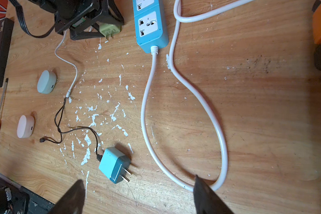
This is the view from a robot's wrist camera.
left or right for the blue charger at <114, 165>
left
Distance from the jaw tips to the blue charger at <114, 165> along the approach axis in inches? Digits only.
4.8
